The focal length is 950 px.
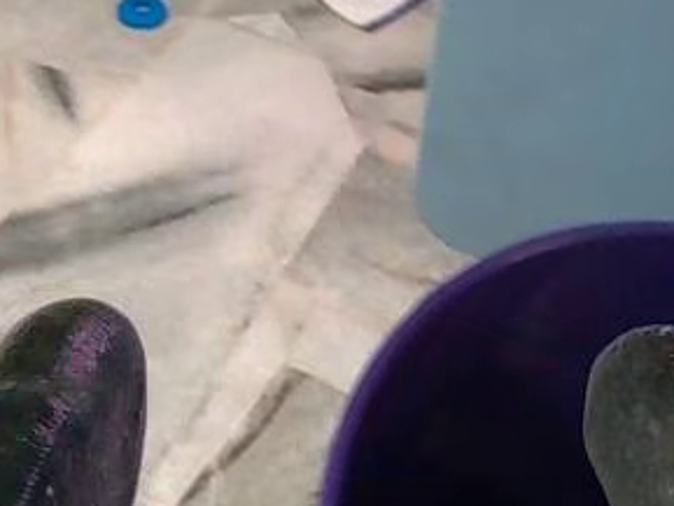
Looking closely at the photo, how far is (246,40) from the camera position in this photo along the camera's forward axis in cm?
131.3

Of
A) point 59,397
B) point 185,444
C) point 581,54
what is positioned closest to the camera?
point 59,397

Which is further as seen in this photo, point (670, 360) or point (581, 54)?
point (581, 54)

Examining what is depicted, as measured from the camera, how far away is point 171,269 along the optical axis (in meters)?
1.045

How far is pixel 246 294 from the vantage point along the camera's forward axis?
1037 millimetres

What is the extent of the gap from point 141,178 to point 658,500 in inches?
42.39

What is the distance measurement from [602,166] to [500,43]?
79 mm

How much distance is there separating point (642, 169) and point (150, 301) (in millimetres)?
665

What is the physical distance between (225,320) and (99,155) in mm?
288

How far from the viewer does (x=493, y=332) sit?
0.350m

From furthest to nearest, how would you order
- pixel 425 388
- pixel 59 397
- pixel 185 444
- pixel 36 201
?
pixel 36 201 > pixel 185 444 > pixel 425 388 > pixel 59 397

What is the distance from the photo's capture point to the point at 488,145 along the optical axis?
475 mm

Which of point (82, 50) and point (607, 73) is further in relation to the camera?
point (82, 50)

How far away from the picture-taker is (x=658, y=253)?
354 millimetres

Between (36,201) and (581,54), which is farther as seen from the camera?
(36,201)

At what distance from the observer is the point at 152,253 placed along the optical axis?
41.69 inches

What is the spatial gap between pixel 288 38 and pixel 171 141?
0.260m

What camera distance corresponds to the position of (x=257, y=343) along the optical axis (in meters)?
0.999

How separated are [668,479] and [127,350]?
55 mm

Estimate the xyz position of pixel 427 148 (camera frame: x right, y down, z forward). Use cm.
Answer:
(4.6, -5.3, 48.6)

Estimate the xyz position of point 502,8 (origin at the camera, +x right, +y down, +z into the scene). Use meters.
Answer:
(0.074, -0.110, 0.432)

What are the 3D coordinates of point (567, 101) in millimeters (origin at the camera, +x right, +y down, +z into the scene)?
(107, -71, 448)

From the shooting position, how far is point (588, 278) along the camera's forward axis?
355mm
